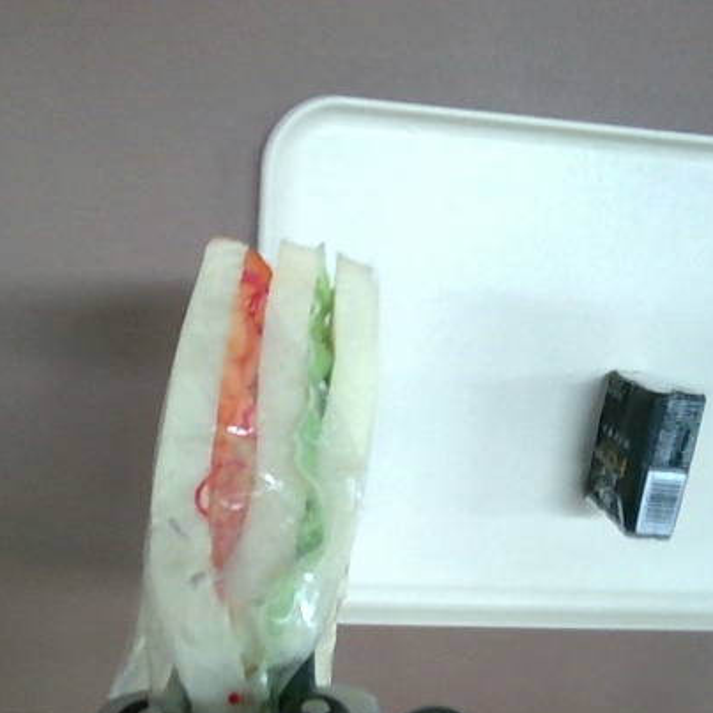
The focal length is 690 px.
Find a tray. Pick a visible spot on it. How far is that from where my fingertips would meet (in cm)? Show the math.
Where the fingertips would meet: at (290, 651), depth ≈ 16.3 cm
Tray: at (545, 253), depth ≈ 34.8 cm
Forward = object depth − fingertip depth = 34.8 − 16.3 = 18.5 cm
Right of the fingertips ≈ 11.6 cm
Down from the fingertips ≈ -14.3 cm
Total distance = √(forward² + right² + down²) = √(18.5² + 11.6² + (-14.3)²) = 26.1 cm
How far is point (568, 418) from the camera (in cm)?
37.3
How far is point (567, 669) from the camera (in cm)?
41.7
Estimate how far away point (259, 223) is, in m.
0.334
